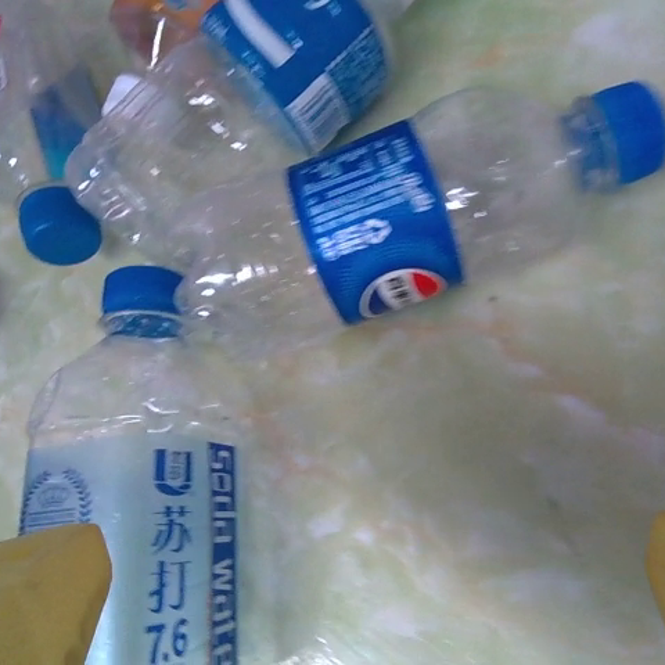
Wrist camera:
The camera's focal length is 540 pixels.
By my estimate, the blue-lettered bottle @ (135, 437) is 158 millimeters from the camera.
To center on the blue-lettered bottle @ (135, 437), the arm must translate left.
